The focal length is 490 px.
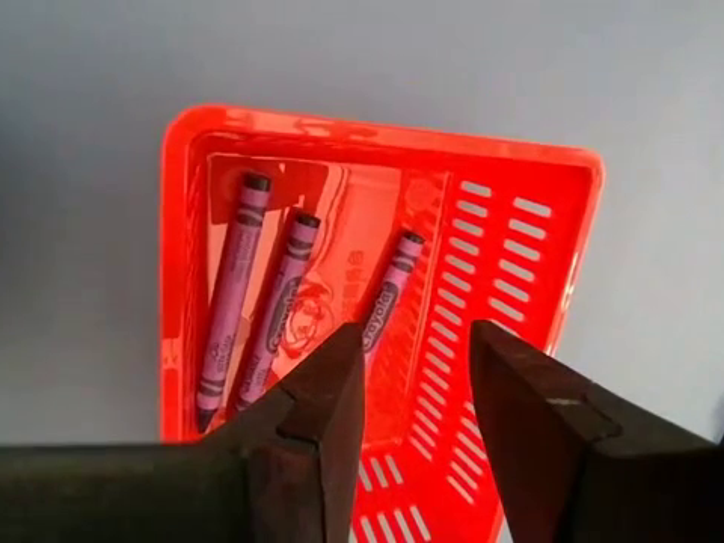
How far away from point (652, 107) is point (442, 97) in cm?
10.6

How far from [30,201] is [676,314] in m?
0.30

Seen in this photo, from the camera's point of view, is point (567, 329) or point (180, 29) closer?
point (180, 29)

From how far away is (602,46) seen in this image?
0.19 metres

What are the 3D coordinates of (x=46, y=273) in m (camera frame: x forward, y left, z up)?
(0.141, 0.090, -0.001)

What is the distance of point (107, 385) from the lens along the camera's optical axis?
6.27 inches

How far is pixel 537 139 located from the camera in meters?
0.19

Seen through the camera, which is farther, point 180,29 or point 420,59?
point 420,59

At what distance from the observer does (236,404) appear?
0.17m

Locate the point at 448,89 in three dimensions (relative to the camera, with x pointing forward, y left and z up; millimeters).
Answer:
(169, -30, 63)

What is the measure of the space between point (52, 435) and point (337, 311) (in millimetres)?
101

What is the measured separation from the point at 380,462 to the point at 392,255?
0.300ft

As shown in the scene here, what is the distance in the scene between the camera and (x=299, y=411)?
0.218 ft

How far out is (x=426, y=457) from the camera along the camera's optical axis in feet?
0.67

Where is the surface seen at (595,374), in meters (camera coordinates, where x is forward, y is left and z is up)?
(0.262, -0.125, -0.056)

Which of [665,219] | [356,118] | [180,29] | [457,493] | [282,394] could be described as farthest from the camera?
[665,219]

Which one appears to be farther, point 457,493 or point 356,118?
point 457,493

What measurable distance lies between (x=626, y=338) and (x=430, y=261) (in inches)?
5.59

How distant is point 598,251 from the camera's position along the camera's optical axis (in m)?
0.23

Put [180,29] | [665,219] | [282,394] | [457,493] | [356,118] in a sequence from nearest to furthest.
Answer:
1. [282,394]
2. [180,29]
3. [356,118]
4. [457,493]
5. [665,219]

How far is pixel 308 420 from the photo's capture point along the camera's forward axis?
6.4 cm

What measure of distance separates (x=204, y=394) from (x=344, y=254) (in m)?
0.07

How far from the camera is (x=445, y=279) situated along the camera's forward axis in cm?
18.7
